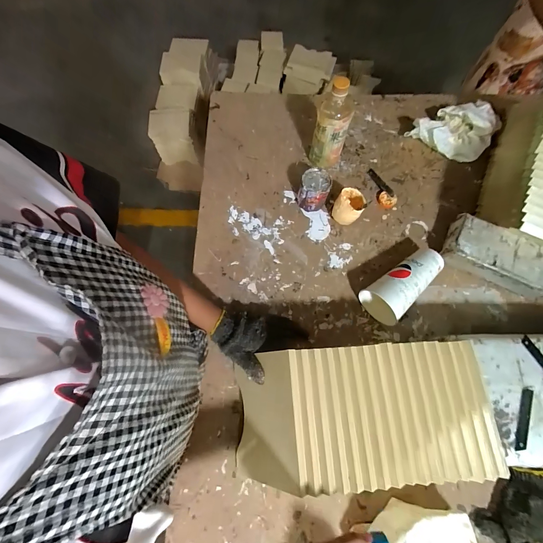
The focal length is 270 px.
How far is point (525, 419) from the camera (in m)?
0.421
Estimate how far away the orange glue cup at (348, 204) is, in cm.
59.1
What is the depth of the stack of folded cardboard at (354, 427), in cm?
45.3
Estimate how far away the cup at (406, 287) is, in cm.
53.7
